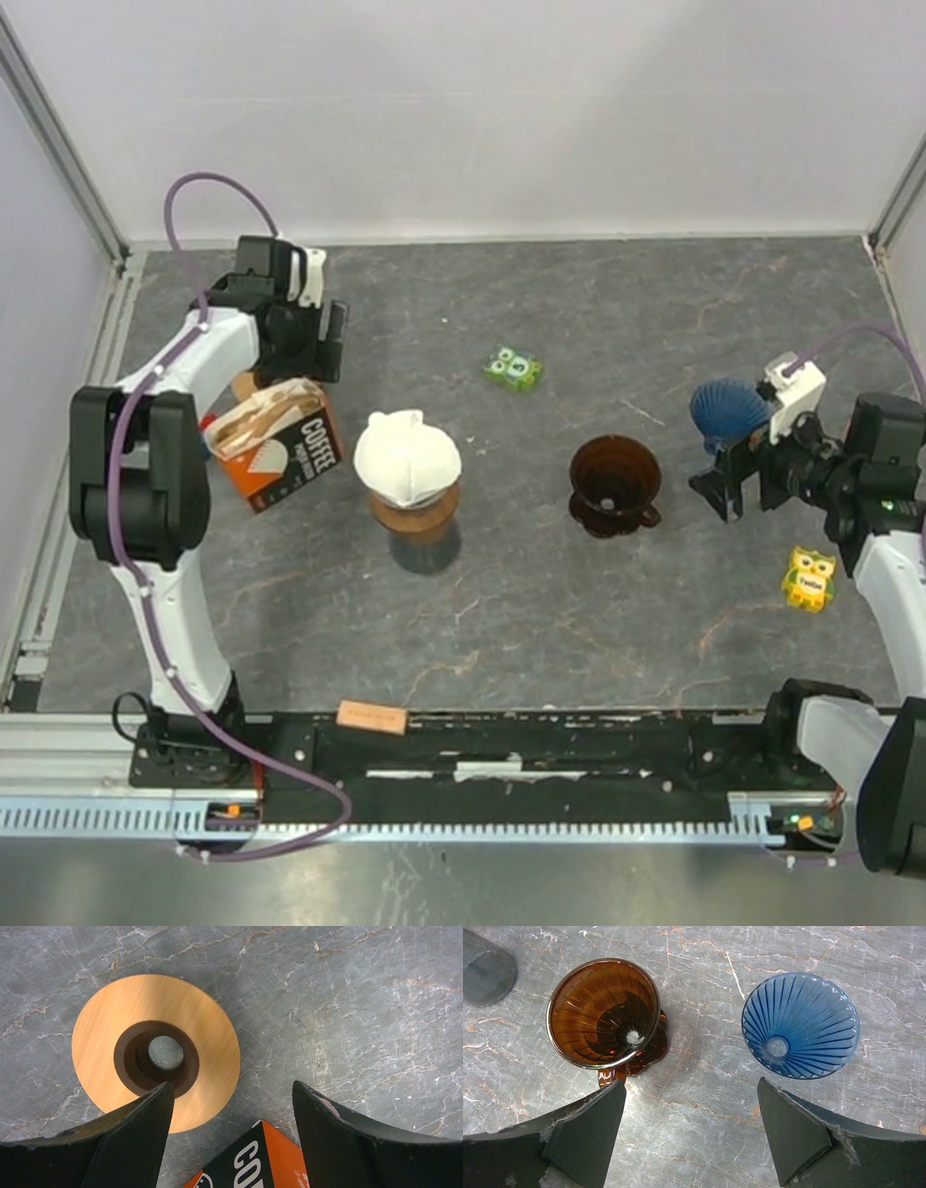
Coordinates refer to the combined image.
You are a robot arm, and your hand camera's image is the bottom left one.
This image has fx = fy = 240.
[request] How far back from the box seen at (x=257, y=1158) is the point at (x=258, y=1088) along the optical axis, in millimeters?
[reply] 39 mm.
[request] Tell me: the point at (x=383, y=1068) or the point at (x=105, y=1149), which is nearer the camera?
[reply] The point at (x=105, y=1149).
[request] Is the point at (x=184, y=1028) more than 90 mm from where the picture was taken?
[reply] Yes.
